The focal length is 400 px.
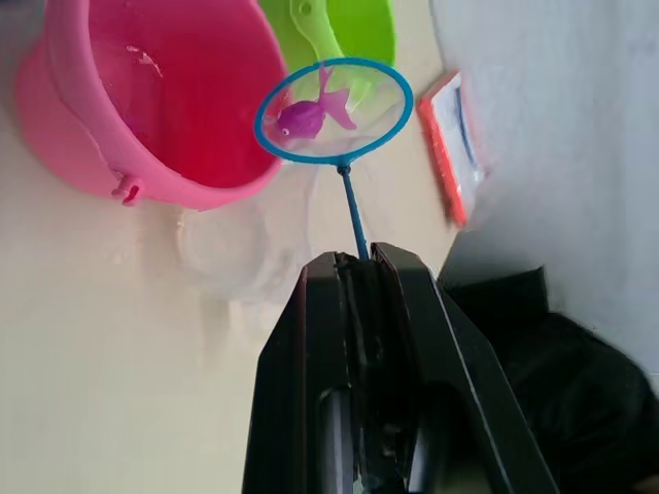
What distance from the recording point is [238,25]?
0.669ft

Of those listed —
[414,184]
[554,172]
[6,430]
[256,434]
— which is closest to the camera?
[256,434]

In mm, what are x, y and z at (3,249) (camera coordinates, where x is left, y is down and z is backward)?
(149, 3, -182)

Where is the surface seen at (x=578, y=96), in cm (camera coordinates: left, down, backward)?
(-41.0, -24.1, -65.4)

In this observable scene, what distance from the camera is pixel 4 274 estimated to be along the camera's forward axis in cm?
18.2

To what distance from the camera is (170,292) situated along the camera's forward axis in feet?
0.802

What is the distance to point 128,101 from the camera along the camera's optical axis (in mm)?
225

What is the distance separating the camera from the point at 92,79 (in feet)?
0.452

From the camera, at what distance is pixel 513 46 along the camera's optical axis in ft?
2.161

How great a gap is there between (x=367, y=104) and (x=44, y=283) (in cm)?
18.0

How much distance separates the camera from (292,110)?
0.625 feet

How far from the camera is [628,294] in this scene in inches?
32.43

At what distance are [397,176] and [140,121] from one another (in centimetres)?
32.1

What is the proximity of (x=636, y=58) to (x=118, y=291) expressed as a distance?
74.4cm

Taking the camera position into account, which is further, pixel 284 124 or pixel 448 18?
pixel 448 18

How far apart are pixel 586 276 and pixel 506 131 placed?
14.37 inches

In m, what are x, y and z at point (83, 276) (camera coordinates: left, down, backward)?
(0.128, 0.018, -0.207)

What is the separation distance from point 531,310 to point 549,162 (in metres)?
0.298

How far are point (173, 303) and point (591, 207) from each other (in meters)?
0.789

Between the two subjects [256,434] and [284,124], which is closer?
[256,434]

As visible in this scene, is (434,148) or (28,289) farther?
(434,148)

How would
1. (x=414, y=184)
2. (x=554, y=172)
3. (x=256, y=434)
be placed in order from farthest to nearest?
(x=554, y=172) > (x=414, y=184) > (x=256, y=434)

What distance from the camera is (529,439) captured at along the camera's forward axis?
0.056 m
